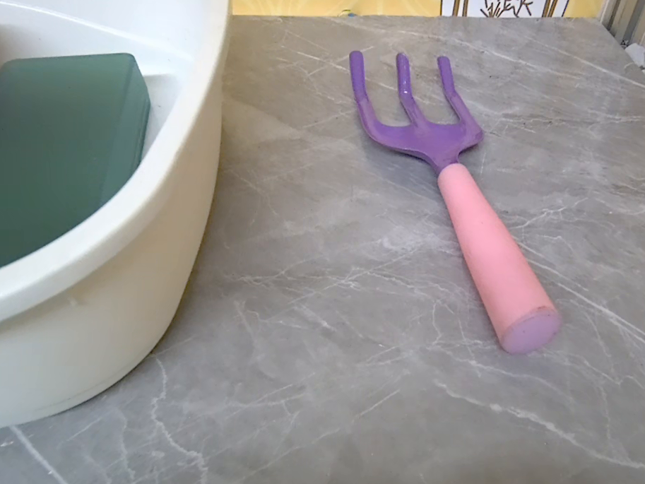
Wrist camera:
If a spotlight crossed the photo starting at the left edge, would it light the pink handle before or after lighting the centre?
After
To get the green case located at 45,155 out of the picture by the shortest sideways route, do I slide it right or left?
Left
